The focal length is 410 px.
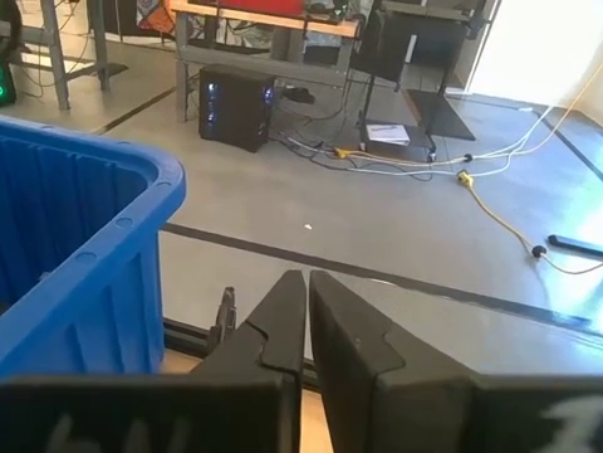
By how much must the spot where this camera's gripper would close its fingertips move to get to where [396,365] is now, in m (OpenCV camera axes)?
(0.012, 0.002, -0.049)

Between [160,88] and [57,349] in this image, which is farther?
[160,88]

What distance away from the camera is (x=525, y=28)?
4.527 m

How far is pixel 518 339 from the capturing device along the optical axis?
5.761 feet

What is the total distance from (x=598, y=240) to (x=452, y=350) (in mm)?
1581

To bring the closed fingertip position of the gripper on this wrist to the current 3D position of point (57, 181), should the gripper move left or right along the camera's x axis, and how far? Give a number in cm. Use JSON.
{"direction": "left", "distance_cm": 19.4}

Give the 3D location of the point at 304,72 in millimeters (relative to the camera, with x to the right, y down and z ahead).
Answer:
(17, -1064, 2808)

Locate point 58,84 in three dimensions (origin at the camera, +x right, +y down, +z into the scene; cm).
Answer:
(-186.8, -108.7, 295.4)

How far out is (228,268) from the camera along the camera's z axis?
5.949 ft

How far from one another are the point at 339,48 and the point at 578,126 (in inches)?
132.52

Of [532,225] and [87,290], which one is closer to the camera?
[87,290]

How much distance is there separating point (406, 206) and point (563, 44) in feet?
11.291

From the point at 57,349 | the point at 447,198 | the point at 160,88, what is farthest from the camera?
the point at 160,88

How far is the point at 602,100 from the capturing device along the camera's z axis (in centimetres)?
464.9

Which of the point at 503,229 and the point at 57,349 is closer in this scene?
the point at 57,349

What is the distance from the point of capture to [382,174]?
2.907 metres

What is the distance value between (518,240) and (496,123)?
2.289 m

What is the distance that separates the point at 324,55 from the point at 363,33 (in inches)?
11.82

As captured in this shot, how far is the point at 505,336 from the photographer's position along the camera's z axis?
5.744 ft

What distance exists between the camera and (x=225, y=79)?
8.834 feet

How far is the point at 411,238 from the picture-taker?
227.4 cm

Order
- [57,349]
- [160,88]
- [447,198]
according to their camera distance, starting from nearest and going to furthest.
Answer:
[57,349]
[447,198]
[160,88]

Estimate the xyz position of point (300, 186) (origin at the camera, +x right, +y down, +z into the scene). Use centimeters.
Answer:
(-0.9, -24.9, 256.2)

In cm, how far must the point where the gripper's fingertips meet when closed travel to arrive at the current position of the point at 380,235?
217.9

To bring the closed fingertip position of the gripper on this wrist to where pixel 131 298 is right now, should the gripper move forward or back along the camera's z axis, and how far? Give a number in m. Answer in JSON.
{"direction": "forward", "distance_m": 0.141}

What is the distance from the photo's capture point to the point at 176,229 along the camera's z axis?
1992mm

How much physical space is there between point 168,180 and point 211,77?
2.695 meters
